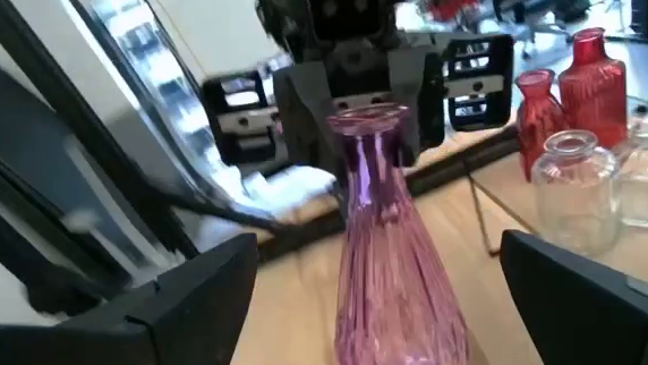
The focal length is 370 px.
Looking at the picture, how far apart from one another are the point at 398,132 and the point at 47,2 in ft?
11.969

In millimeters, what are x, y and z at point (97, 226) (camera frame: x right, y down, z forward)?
(-1045, 203, 1760)

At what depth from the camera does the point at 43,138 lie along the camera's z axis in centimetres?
260.2

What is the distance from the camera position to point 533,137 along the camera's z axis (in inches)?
14.72

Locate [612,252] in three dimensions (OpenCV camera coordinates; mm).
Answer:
(235, 57, 283)

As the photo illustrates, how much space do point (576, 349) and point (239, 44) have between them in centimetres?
322.6

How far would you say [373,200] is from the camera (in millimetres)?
154

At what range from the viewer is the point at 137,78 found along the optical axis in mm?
3198

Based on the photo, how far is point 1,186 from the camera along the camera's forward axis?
7.443ft

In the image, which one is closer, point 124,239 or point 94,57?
point 124,239

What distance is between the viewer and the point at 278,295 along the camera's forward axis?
0.653 metres

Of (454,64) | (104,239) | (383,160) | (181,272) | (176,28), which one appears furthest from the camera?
(176,28)

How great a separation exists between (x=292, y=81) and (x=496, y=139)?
65.1 centimetres

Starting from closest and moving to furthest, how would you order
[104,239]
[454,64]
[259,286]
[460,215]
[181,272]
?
[181,272]
[454,64]
[460,215]
[259,286]
[104,239]

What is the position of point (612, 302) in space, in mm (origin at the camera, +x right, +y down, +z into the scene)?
(53, 22, 64)

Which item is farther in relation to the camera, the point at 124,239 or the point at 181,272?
the point at 124,239

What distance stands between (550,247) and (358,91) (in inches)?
5.82

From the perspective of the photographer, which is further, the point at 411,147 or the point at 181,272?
the point at 411,147

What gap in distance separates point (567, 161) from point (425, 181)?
461 mm

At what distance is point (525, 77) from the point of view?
14.36 inches

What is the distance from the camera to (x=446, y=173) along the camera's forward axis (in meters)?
0.721

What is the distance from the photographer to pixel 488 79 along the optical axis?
211 millimetres

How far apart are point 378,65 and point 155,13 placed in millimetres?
3285
